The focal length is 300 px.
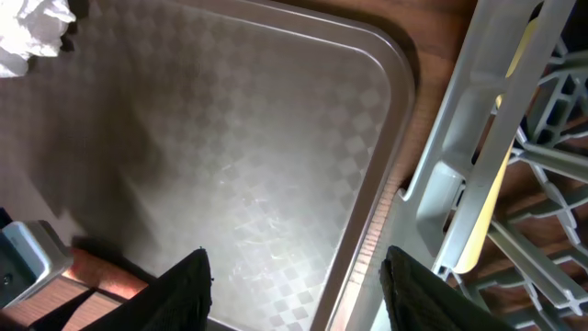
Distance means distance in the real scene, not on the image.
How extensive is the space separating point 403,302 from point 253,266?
206 millimetres

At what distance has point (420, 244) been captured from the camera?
15.4 cm

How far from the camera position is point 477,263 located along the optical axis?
0.720 feet

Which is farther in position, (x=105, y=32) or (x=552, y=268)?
(x=105, y=32)

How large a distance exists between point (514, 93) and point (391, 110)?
10.3 centimetres

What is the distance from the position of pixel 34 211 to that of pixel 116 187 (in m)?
0.114

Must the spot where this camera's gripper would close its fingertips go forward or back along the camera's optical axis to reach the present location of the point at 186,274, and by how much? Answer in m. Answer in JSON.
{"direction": "back", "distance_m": 0.020}

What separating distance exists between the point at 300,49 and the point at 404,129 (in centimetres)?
9.4

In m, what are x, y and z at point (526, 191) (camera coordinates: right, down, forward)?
(0.161, 0.019, 0.201)

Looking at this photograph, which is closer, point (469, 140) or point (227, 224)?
point (469, 140)

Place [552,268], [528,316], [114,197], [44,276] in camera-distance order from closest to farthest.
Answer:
1. [552,268]
2. [44,276]
3. [528,316]
4. [114,197]

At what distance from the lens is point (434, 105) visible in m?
0.206

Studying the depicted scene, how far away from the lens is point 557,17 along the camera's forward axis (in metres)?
0.102

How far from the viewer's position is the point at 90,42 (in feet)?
0.835

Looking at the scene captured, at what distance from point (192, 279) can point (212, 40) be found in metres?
0.200

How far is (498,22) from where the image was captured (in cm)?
14.3

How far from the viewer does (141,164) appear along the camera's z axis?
0.269m

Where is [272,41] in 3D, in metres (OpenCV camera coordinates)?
(-0.014, -0.091, 0.221)

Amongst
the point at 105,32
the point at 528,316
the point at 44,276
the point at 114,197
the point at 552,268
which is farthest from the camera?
the point at 114,197

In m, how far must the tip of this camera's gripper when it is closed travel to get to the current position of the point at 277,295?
0.192

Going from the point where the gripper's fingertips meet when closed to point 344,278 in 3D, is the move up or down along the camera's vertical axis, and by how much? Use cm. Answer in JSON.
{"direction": "down", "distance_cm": 5.9}

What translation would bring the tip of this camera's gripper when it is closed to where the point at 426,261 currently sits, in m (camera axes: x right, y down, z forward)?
(0.065, 0.011, 0.046)

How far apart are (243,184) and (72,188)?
184mm

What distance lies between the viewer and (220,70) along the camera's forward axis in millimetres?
234

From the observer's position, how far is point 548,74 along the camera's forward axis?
6.93 inches

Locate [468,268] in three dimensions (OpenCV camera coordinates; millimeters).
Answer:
(119, 71, 200)

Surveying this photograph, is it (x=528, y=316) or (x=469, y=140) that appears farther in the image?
(x=528, y=316)
